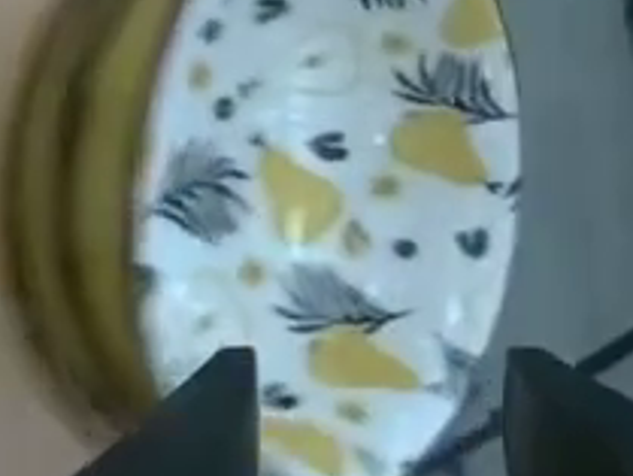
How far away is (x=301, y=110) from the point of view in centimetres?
23.9

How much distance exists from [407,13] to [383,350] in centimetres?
7.7

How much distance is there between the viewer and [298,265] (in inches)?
9.32

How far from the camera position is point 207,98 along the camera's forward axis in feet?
0.76

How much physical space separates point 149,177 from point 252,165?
0.09 meters

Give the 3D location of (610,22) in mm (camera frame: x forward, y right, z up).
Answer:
(2590, 767, 563)

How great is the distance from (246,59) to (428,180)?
52 millimetres

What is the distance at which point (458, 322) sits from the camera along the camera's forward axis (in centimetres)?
22.5

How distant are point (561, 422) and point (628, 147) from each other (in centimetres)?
274.9

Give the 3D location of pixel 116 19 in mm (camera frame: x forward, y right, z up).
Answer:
(163, -33, 36)

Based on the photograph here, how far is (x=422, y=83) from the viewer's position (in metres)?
0.24

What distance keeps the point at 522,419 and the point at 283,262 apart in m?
0.14

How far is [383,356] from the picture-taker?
22.3 centimetres

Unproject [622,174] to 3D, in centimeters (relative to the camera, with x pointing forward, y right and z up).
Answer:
(269.2, 82.6, 17.3)

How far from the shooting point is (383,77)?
0.776 ft

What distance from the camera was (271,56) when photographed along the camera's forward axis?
23.2 cm

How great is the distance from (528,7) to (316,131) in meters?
2.18

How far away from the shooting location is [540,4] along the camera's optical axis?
233.4 centimetres
